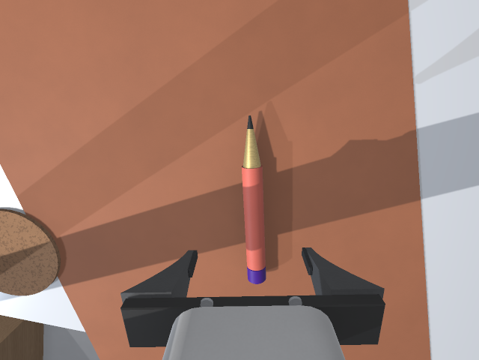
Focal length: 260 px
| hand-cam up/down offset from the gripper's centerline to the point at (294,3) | 6 inches up |
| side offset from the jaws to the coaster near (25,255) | 8 inches left |
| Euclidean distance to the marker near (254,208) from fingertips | 3 inches |
